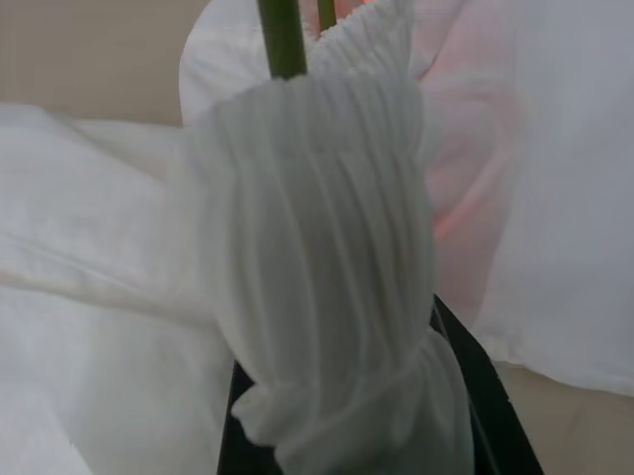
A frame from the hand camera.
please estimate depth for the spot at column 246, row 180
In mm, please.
65 mm, roughly.
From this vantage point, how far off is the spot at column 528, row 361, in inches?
It's 5.9 in away.
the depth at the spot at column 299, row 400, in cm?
Close to 6.4 cm.
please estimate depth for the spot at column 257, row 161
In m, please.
That's 0.065 m.
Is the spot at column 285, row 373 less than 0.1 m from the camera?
yes
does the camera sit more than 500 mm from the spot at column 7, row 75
no
